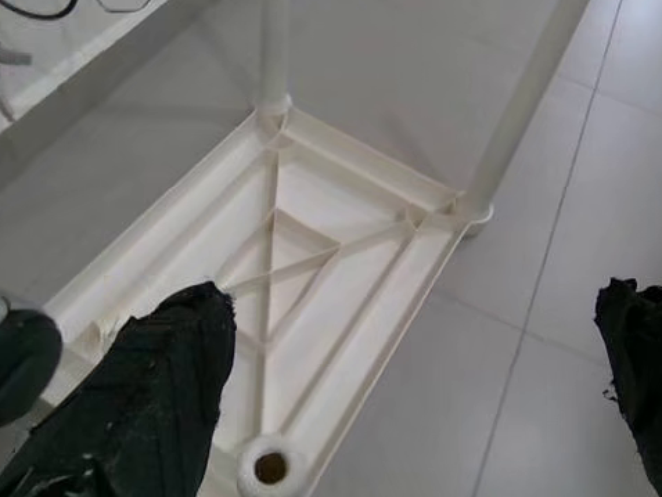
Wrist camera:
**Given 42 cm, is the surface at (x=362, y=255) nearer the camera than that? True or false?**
False.

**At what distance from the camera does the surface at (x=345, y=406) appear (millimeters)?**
632 mm.

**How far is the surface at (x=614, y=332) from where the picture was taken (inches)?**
4 in.

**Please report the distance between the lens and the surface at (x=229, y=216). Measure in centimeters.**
76 cm.

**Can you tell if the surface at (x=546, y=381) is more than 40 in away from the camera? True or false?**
False.

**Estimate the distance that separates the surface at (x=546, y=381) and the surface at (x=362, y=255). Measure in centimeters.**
28 cm.

